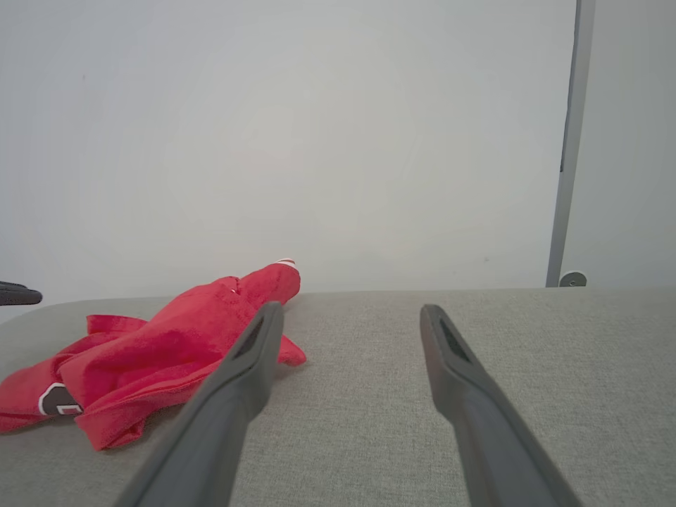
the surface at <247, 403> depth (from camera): 83 mm
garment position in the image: <144, 360>
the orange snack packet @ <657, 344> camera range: Not in this picture
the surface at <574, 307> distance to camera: 339 mm
